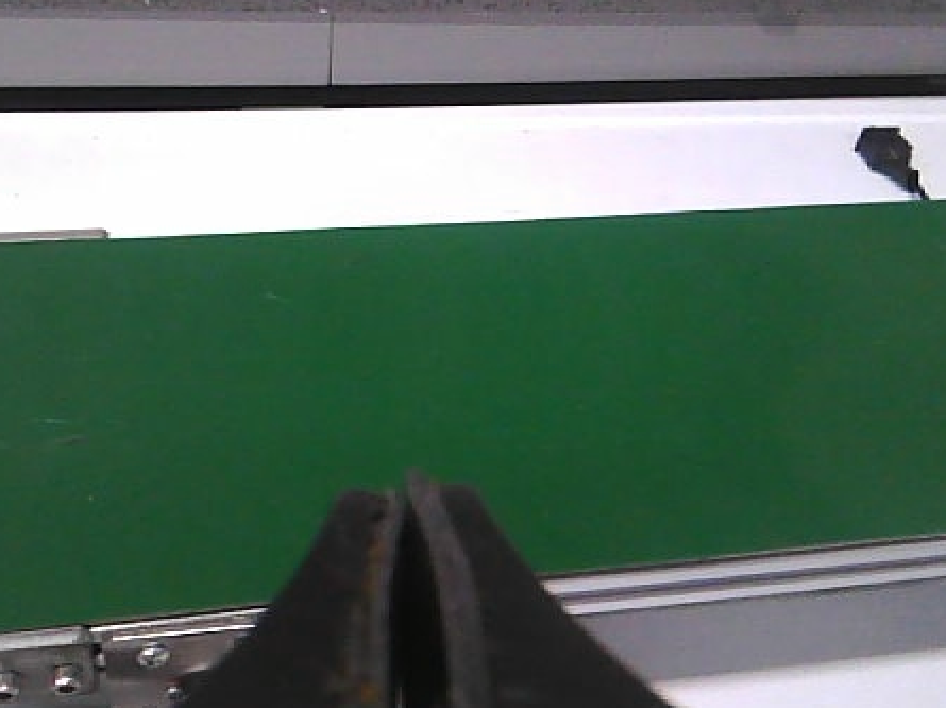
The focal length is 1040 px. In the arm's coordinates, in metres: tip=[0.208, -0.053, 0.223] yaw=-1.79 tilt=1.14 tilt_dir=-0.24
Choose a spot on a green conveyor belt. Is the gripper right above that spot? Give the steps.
Green conveyor belt: at (86, 432)
Going straight down, the gripper lands: below the image
Gap right in the image ≈ -0.079 m
Gap up in the image ≈ 0.139 m
Image right, in the arm's axes = (cos(yaw), sin(yaw)) = (cos(-1.79), sin(-1.79)) = (-0.217, -0.976)
Image up, in the arm's axes = (-sin(yaw), cos(yaw)) = (0.976, -0.217)
Move = gap right × image right + gap up × image up = -0.079 × (-0.217, -0.976) + 0.139 × (0.976, -0.217) = (0.153, 0.047) m
Goal = tip + move = (0.208, -0.053) + (0.153, 0.047) = (0.361, -0.006) m
Length of the move = √(0.153² + 0.047²) = 0.160 m
Lined up (within 0.02 m)? 0.160 ≥ 0.02, so no
